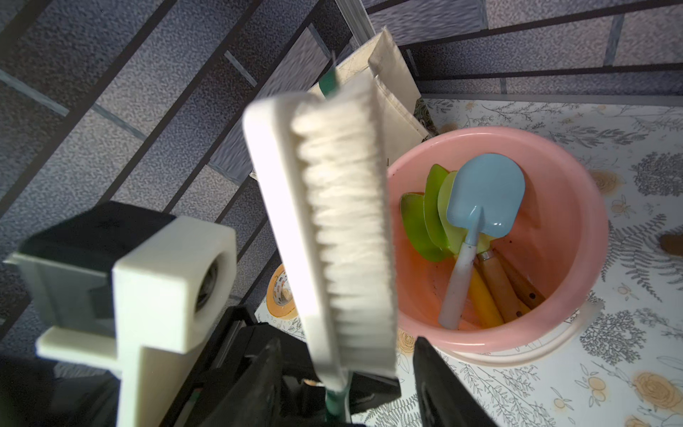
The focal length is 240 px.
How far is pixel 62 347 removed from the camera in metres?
0.073

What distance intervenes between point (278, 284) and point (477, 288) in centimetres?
43.6

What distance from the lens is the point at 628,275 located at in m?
0.280

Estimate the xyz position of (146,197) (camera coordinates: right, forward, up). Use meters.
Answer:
(-0.367, 0.442, 0.031)

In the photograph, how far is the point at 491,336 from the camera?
0.607 ft

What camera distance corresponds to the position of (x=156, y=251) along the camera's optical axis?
73mm

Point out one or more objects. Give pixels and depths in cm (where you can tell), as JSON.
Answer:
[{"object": "white brush", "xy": [325, 222]}, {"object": "blue hand trowel", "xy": [484, 199], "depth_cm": 27.3}, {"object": "salmon-pink bucket", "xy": [598, 222], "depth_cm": 17.3}]

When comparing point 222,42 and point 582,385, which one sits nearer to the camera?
point 582,385

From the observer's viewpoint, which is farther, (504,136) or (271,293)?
(271,293)

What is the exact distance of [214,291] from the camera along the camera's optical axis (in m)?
0.083

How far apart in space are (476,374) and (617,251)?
0.226m

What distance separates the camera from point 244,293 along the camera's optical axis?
25.28 inches

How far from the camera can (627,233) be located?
0.296 metres

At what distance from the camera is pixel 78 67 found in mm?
343

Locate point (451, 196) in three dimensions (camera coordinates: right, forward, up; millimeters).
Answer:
(131, 294, 21)

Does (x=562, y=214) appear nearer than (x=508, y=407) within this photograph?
Yes

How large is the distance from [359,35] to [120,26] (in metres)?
0.461

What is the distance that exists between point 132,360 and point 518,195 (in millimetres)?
315
